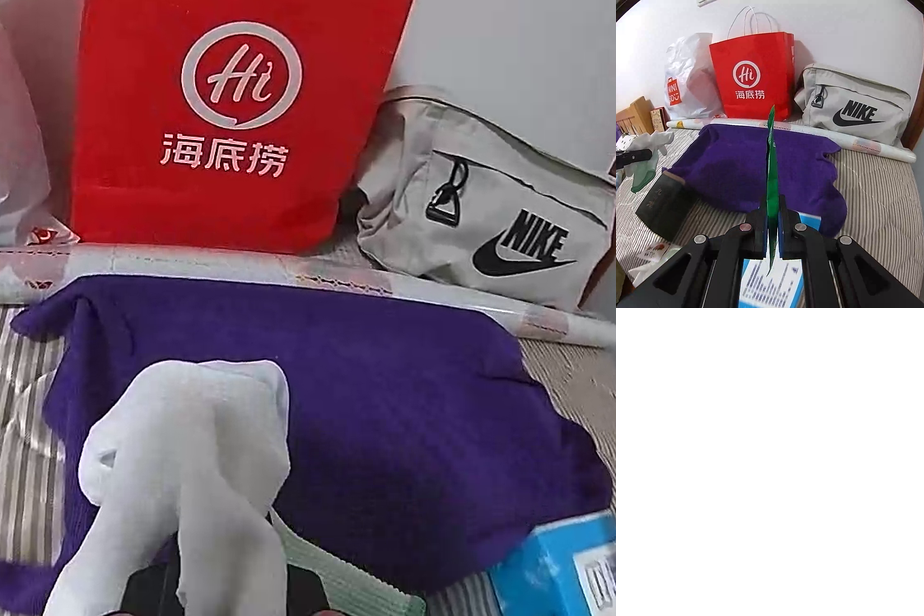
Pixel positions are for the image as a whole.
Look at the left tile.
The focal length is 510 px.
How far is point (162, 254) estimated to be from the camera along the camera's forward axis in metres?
0.346

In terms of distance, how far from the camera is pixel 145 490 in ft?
0.296

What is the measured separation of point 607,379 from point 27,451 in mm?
607

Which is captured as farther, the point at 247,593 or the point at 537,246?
the point at 537,246

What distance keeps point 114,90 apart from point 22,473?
0.260 meters

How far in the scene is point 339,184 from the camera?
42.7 cm

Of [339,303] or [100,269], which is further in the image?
[339,303]

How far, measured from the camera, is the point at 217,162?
377mm

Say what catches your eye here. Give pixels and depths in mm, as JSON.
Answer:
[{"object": "red paper bag", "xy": [229, 90], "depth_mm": 341}, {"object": "paper roll", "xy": [146, 268], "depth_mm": 328}, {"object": "pale green-hemmed cloth", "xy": [360, 593], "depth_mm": 121}, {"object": "white sock", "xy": [196, 453], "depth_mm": 95}, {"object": "purple cloth", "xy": [394, 420], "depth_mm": 346}, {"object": "grey Nike pouch", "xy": [492, 206], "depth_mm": 454}]

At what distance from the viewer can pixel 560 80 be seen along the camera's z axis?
54.8 centimetres

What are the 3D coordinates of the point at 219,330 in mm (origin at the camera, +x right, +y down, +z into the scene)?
(-60, 15, 341)

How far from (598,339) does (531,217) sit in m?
0.202

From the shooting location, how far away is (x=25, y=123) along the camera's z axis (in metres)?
0.306

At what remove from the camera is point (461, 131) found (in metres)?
0.436

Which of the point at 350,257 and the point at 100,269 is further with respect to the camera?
the point at 350,257

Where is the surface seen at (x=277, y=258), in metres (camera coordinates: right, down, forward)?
(-0.023, -0.038, 0.387)

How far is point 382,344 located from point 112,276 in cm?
20.7

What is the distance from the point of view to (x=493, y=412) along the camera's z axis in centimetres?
38.0
